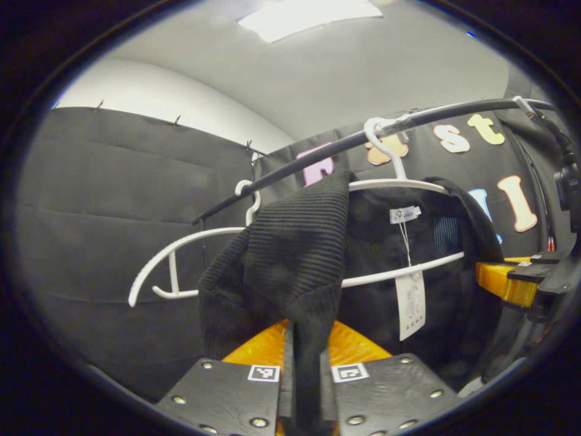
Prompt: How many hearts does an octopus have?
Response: Three hearts

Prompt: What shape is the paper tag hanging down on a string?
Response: The tag is a long, narrow rectangle.

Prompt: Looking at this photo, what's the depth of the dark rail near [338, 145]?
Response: Around 23.6 centimeters.

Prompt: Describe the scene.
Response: A gripper with orange-yellow fingers is holding part of a dark ribbed garment near white hangers on a dark rail. Black cloth panels hang behind, with colorful cut-out letters on them. Another orange-yellow gripper is partly visible on the right.

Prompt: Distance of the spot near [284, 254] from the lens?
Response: Around 12.6 centimeters.

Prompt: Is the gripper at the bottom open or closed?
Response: It looks closed on a fold of dark fabric.

